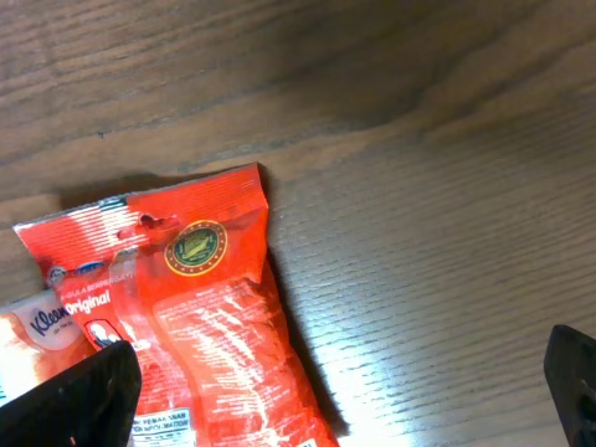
<question>How far apart sideways are the gripper tips and the red bag @ x=153, y=261, and in what direction? I need it in millimeters. Roughly is fine.</question>
<answer>left 81 mm</answer>
<question>Depth of the red bag @ x=153, y=261 from the viewer? I need it in millimeters. Roughly is fine.</question>
<answer>180 mm</answer>
